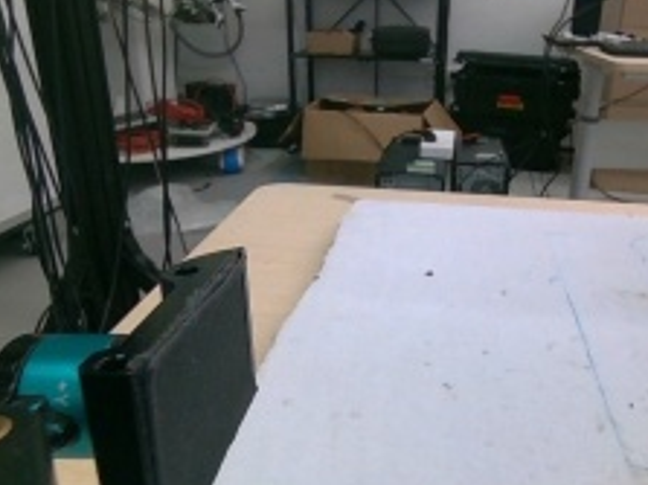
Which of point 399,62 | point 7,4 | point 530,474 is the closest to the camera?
point 530,474

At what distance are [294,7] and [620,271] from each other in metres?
3.087

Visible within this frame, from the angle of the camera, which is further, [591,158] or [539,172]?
[539,172]

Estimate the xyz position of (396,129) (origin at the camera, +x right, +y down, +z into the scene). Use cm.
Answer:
(29.1, -44.4, 247.9)

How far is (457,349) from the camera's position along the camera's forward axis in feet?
0.888

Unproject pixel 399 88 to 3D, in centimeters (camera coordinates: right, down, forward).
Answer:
(38.1, -76.1, 312.7)

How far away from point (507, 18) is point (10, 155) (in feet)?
7.099

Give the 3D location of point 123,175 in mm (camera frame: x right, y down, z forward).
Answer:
(-374, -125, 1252)

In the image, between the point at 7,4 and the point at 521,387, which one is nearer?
the point at 521,387

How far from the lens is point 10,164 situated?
202.8 centimetres

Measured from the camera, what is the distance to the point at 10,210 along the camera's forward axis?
2.034 metres

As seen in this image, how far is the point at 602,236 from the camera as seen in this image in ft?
1.277

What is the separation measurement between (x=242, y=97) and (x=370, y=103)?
86.6 cm

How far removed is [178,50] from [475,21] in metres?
1.475

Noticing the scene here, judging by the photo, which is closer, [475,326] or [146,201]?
[475,326]

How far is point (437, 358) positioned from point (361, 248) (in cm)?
12.5

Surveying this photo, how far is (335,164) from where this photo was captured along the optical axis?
2.623 m

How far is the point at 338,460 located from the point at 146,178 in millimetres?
2638

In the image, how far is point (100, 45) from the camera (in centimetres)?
115.6

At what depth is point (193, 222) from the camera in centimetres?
223.4

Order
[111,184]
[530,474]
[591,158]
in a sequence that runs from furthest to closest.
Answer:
[591,158], [111,184], [530,474]

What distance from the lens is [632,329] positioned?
28.1cm

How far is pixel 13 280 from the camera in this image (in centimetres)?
191.9
